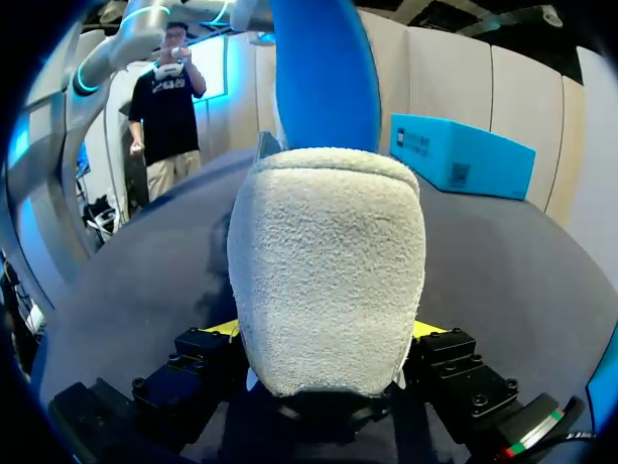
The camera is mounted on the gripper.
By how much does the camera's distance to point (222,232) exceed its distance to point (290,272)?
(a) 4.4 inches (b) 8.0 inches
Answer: b
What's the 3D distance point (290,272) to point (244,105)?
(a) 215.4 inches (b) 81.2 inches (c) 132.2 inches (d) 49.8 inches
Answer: b
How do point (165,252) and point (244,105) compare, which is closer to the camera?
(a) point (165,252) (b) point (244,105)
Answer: a
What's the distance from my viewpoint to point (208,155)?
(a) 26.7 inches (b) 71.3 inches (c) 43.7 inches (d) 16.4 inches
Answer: b
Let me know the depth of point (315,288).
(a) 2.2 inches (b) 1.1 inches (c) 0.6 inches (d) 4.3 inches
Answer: a
